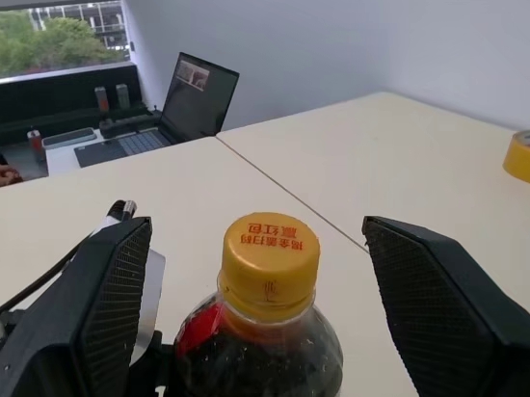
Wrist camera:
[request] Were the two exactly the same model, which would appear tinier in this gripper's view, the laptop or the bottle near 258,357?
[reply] the laptop
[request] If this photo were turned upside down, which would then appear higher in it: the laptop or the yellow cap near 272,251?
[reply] the yellow cap
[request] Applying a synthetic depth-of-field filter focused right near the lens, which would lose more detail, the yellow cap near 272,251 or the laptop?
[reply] the laptop
